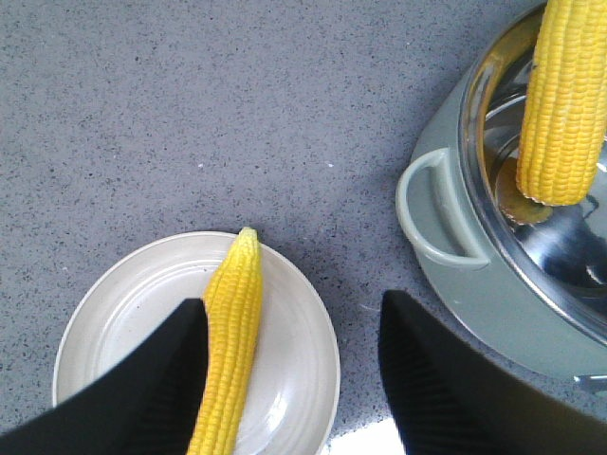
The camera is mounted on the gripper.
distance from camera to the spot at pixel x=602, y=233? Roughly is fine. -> Somewhere near 14 inches.
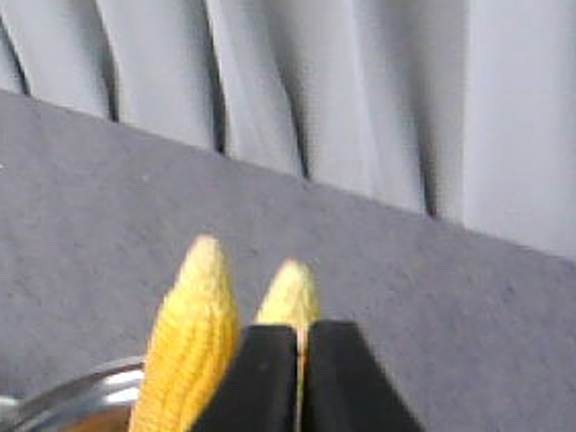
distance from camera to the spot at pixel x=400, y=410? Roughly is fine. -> Somewhere near 4 inches.
